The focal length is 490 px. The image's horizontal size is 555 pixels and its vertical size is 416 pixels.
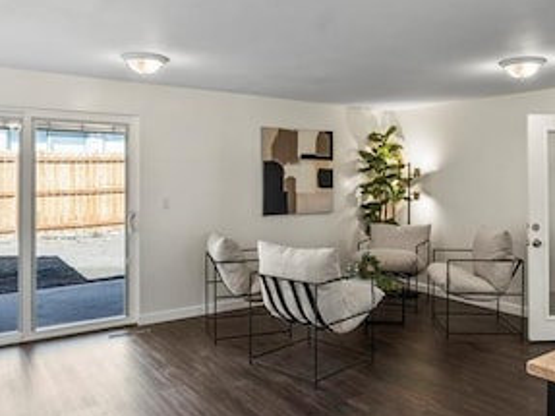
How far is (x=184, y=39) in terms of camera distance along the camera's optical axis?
3.34 metres

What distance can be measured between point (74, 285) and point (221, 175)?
7.55 feet

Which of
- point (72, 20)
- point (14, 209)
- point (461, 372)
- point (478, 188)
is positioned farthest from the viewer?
point (478, 188)

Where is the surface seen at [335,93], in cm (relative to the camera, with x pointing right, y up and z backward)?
(66, 125, -530)

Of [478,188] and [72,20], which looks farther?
[478,188]

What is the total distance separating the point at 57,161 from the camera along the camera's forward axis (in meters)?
4.74

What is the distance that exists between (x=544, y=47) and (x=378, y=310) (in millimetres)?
3210

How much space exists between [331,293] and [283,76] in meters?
2.05

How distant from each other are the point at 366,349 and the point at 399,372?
0.54m

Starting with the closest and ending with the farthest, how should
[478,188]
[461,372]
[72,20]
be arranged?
[72,20] → [461,372] → [478,188]

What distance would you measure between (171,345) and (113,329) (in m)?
0.78

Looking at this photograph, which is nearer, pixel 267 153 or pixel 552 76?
pixel 552 76

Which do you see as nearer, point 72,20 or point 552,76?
point 72,20

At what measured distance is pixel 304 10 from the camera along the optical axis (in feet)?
8.86

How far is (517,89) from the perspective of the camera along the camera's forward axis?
16.0 feet

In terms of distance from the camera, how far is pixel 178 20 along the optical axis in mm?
2942

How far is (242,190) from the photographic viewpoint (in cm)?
560

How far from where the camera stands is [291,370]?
3747 mm

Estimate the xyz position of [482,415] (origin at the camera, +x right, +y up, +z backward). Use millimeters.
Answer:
(1262, -1253, -2941)

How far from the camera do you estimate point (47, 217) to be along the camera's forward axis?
186 inches

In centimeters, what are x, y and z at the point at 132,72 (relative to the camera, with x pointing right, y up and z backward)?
(-123, 119, -440)

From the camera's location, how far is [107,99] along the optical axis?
4.82 meters

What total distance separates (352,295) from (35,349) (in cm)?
273
